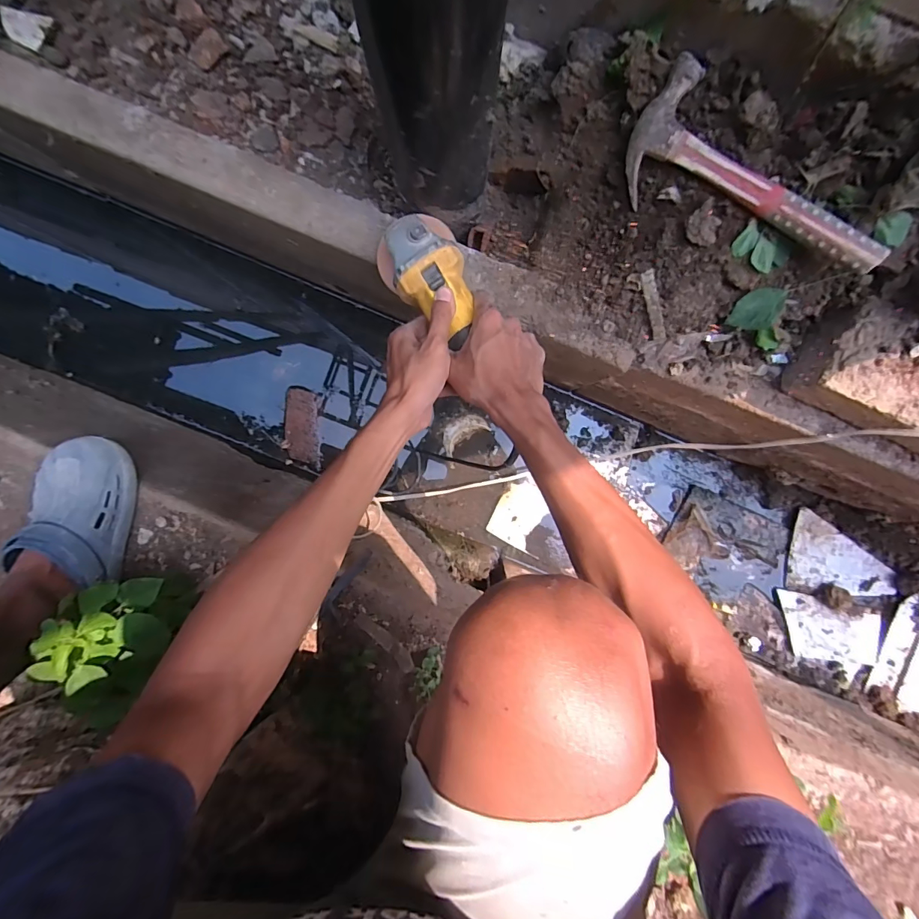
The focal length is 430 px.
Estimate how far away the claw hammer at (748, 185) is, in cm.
43.9
